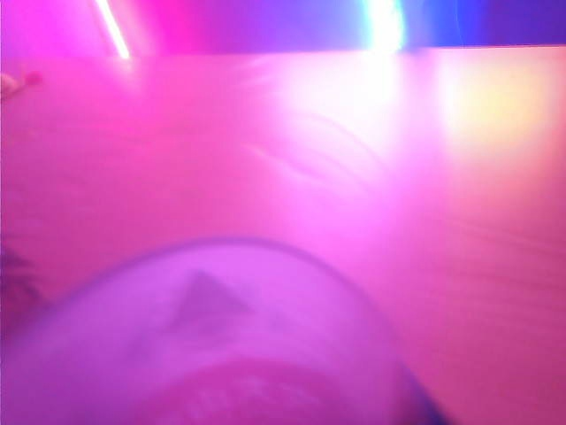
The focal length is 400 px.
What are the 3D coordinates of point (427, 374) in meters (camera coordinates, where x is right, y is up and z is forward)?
(0.064, -0.074, 0.185)

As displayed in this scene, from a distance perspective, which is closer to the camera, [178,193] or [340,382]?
[340,382]

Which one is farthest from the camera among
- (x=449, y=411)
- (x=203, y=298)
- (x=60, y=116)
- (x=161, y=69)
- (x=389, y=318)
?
(x=161, y=69)

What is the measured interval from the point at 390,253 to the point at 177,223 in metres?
0.162

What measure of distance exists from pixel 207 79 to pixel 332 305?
0.448m

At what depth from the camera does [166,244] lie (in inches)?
11.50

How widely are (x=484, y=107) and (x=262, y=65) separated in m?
0.323

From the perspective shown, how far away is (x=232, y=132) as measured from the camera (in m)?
0.423

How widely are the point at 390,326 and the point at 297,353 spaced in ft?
0.164

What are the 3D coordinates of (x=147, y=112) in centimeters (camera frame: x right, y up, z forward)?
(-17.8, 12.4, 51.0)

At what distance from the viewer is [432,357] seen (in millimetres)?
191

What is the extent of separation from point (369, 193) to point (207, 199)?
130mm

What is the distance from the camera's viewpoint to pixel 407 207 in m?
0.279

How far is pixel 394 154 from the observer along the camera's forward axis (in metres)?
0.336

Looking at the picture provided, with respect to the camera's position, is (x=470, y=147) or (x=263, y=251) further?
(x=470, y=147)

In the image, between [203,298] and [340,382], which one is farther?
[203,298]

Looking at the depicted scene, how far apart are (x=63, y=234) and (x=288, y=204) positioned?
7.24 inches

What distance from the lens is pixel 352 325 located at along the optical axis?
214 mm

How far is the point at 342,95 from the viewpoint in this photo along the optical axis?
1.481 ft

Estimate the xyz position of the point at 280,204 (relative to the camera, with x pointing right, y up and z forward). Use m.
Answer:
(-0.006, 0.006, 0.308)

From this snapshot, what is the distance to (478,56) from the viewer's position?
0.472 meters

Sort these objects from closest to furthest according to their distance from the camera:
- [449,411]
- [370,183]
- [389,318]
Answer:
[449,411], [389,318], [370,183]

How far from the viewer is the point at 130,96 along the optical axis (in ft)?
1.880
